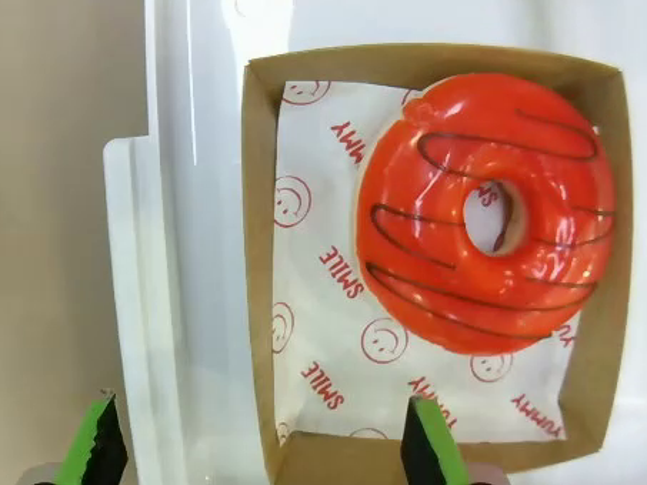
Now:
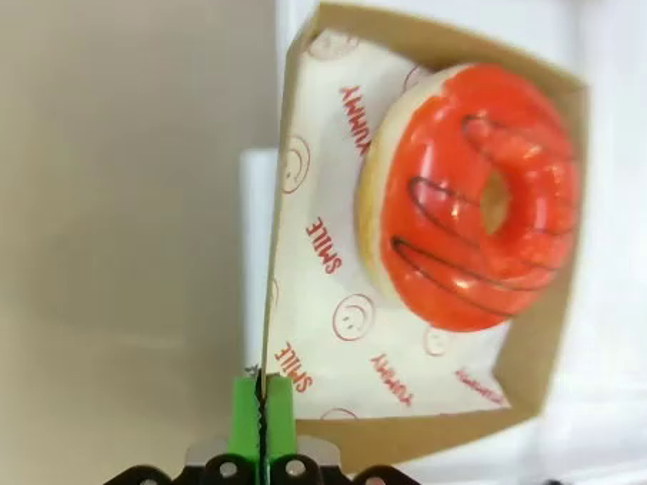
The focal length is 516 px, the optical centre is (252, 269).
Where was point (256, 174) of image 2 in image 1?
[114, 168]
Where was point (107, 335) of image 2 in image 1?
[1, 366]
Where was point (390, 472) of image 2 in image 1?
on the gripper
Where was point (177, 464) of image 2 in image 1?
out of view
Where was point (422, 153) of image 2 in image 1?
moved
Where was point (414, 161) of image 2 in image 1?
moved
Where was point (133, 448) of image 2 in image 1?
out of view
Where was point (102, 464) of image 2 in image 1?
out of view
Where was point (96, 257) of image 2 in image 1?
out of view
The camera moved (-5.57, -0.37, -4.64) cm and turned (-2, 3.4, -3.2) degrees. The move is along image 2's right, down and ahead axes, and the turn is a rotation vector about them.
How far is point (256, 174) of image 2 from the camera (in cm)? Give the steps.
In image 1: (114, 168)
Lens distortion: small
Without the rotation = (114, 168) rotated by (2, -3.4, 3.2) degrees = (86, 139)
Shift in x = 86 - 256 = -170 px
Pixels from centre = 86 - 252 = -166 px
Depth = (focal length * move right - pixels from centre * move ahead) / shift = (516 * (-5.57) - (-166) * (-4.64)) / (-170) = (-2874.12 - 770.24) / (-170) = -3644.36 / (-170) = 21.4 cm
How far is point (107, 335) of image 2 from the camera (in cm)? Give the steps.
In image 1: (1, 366)
Lens distortion: too large to triangulate
Depth by eye ≈ 25.6 cm
